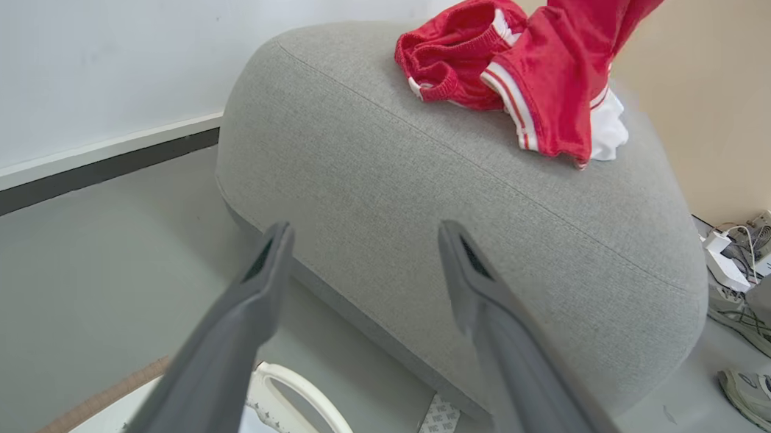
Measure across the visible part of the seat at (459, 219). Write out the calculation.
Actual size ≈ 53.5 cm
Edges: (220, 130), (706, 311)
Apparent size = √((706 − 220)² + (311 − 130)²) = 519 px
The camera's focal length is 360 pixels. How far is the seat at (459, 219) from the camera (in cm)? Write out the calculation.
Depth = focal length × actual size ÷ apparent size = 360 × 53.5 ÷ 519 = 37.1 cm
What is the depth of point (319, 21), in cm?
80.4
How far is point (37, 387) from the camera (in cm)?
34.8
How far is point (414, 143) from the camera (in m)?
0.343
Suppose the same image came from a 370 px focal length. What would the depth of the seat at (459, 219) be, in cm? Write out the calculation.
Depth = focal length × actual size ÷ apparent size = 370 × 53.5 ÷ 519 = 38.1 cm
